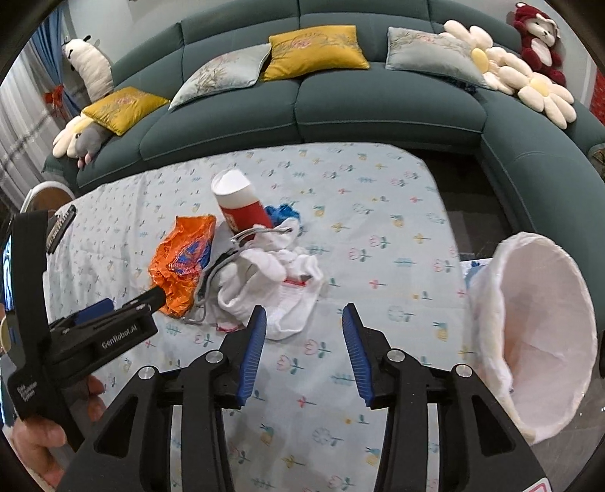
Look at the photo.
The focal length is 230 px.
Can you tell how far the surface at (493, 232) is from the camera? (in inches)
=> approx. 27.7 inches
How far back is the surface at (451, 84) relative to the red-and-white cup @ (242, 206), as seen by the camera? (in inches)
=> approx. 14.7 inches
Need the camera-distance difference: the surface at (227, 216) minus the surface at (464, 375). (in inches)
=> approx. 6.8 inches
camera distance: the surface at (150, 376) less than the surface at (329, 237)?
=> yes
